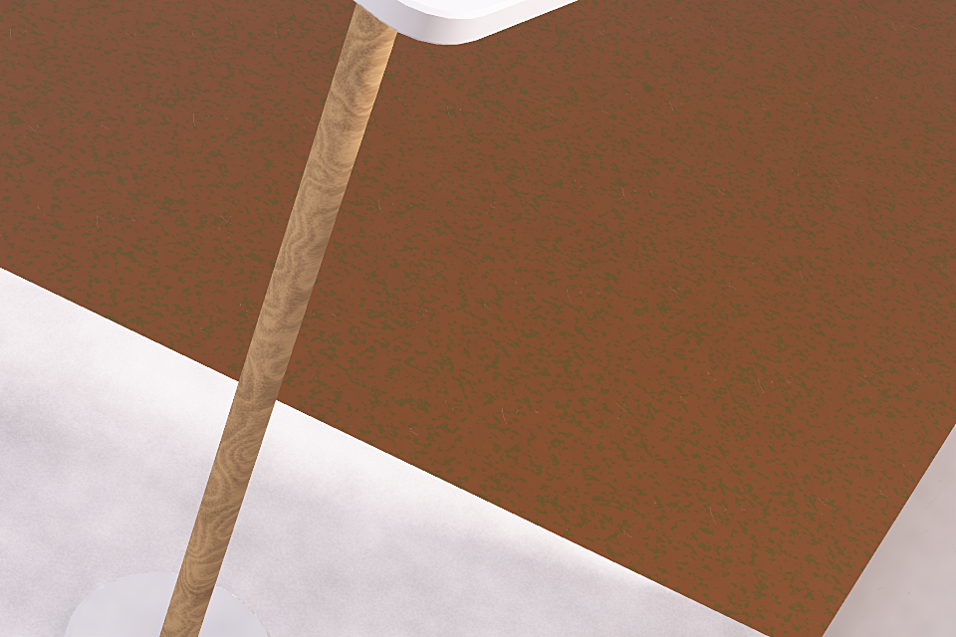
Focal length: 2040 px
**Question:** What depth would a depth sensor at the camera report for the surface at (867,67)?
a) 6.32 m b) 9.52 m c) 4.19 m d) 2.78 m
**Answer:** d

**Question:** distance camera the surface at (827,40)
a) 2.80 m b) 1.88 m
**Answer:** a

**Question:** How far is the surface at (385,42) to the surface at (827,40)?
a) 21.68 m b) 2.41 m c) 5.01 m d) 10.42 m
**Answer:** b

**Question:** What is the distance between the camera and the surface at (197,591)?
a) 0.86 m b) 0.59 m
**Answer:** b

